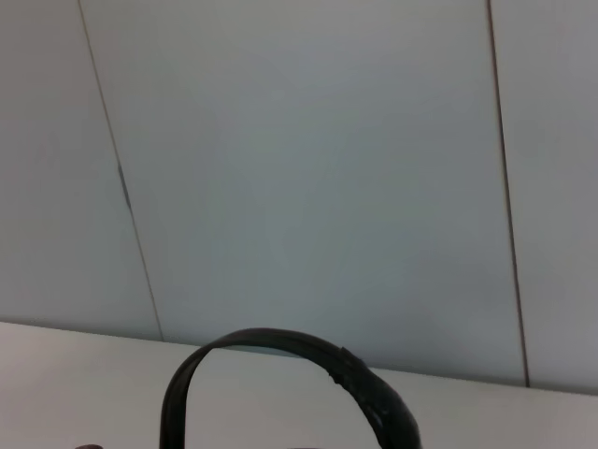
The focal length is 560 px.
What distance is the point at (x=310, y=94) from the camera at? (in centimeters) The point at (x=310, y=94) sits about 47.2 centimeters away.
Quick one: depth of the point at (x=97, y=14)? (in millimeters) 570 millimeters from the camera.
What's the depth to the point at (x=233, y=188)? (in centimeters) About 54.5 centimeters.
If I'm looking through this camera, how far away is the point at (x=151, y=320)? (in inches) Maybe 26.2 inches.
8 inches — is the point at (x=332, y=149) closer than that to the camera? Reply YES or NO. NO.
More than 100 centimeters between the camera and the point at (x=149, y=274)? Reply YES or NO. NO.
